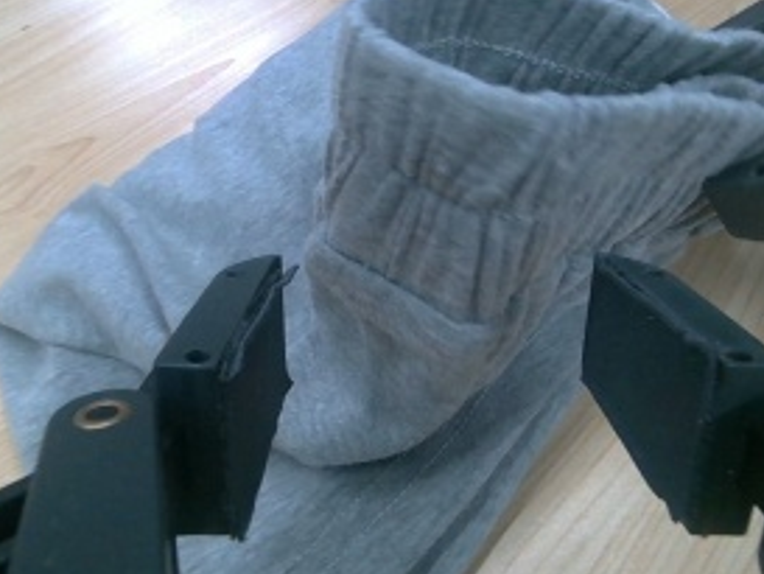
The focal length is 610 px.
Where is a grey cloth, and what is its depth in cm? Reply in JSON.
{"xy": [485, 133], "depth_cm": 10.1}
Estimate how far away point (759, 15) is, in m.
0.156
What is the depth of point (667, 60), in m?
0.129
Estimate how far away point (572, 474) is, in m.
0.156
